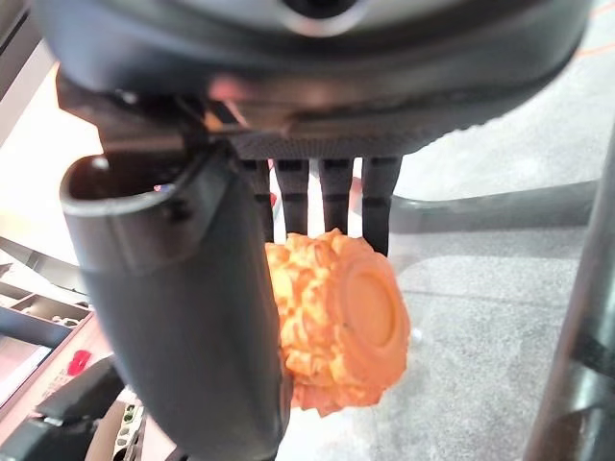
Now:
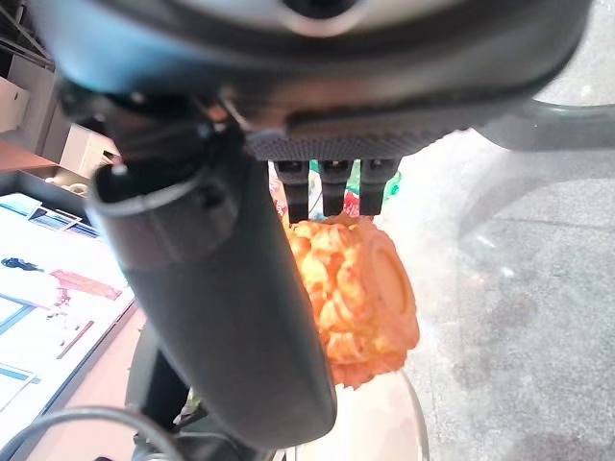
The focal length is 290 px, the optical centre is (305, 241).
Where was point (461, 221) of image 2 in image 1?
hidden
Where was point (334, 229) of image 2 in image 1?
moved
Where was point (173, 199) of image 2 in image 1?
moved
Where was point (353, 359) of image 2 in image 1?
moved
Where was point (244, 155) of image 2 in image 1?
on the gripper
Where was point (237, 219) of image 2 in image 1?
on the gripper
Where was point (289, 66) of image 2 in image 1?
on the gripper
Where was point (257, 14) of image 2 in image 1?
on the gripper
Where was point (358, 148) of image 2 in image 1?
on the gripper
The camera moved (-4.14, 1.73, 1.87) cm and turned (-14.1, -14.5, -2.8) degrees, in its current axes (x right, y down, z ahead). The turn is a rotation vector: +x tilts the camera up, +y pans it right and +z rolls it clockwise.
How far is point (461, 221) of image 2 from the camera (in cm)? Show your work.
Same point in image 1: hidden, so can't triangulate
Depth ≈ 29.1 cm
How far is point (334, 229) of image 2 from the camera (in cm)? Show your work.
Same point in image 1: it moved, so can't triangulate
Depth ≈ 11.4 cm
